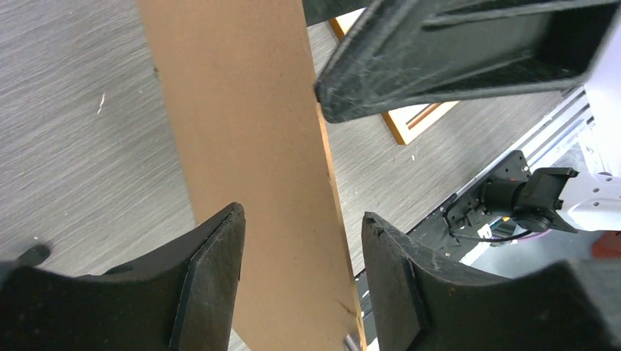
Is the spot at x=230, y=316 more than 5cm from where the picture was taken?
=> yes
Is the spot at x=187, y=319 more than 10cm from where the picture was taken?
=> no
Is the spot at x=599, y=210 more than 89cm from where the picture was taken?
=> no
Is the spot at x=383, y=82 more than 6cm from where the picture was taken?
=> yes
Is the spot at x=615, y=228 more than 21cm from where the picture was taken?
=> yes
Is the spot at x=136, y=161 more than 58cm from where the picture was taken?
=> no
